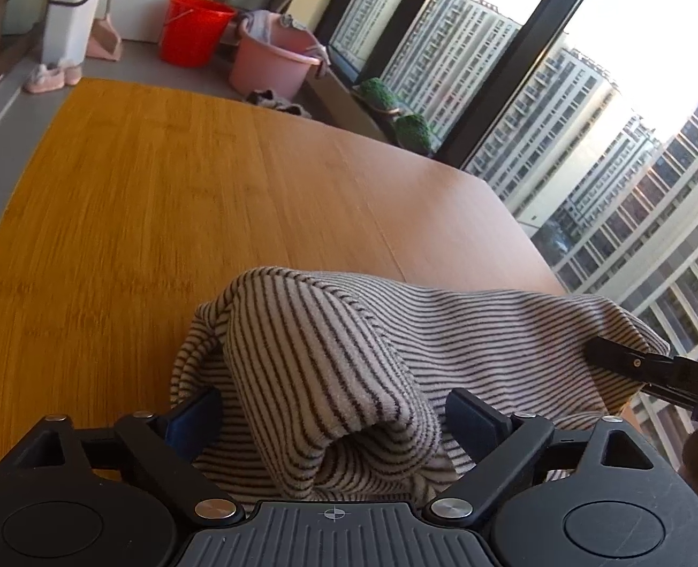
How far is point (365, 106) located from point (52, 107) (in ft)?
4.008

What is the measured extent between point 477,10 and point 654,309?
1.163 meters

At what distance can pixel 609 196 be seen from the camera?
0.887m

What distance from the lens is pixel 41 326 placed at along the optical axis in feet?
0.456

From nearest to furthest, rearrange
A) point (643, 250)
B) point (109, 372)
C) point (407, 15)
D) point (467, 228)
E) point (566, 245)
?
1. point (109, 372)
2. point (467, 228)
3. point (643, 250)
4. point (566, 245)
5. point (407, 15)

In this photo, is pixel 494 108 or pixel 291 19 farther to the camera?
pixel 291 19

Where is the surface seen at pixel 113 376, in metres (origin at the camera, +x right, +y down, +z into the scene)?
(-0.099, 0.039, 0.145)

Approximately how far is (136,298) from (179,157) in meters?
0.136

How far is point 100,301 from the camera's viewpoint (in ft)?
0.538

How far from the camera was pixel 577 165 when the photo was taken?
3.130 ft

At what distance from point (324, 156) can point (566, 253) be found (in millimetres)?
908

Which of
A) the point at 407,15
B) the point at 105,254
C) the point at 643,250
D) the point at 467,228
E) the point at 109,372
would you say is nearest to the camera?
the point at 109,372

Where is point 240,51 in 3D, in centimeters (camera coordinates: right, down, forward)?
(-47.7, -105.2, 153.9)

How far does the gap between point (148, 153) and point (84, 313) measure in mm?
146

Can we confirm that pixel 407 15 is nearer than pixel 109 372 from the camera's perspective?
No

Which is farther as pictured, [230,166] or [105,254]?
[230,166]

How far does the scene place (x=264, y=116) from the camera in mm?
371

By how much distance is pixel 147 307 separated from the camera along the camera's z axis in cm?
17.6

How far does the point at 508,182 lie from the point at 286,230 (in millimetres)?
1059

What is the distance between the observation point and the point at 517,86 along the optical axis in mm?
1028

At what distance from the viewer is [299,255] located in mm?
254

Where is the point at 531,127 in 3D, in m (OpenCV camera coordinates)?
(0.550, -0.470, 1.049)

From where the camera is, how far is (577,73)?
901mm
